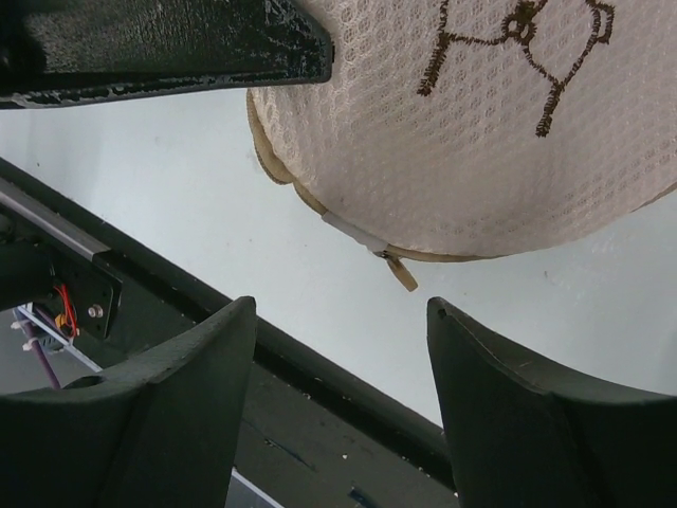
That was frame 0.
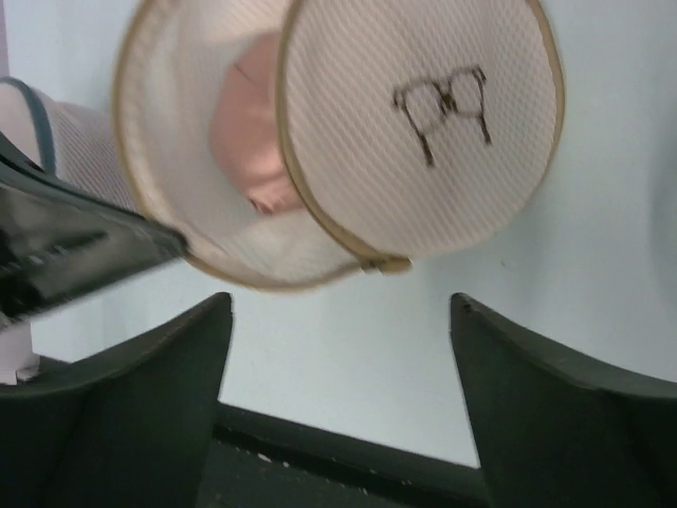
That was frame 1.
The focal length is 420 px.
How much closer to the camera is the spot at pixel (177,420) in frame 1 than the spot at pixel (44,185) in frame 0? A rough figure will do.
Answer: 32 cm
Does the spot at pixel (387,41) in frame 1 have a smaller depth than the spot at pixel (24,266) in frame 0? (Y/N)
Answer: Y
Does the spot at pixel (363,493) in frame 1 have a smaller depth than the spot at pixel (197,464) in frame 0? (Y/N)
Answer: N
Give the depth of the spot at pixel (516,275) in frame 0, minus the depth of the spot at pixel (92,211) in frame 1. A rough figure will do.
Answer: 7 cm
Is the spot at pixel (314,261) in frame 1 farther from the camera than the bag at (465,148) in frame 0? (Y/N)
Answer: Y
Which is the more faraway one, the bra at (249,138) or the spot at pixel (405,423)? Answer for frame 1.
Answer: the spot at pixel (405,423)
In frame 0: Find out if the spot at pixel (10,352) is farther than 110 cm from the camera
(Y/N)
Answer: N
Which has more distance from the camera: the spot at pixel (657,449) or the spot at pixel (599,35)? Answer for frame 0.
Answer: the spot at pixel (599,35)
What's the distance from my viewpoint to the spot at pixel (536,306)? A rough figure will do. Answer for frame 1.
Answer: 25 cm
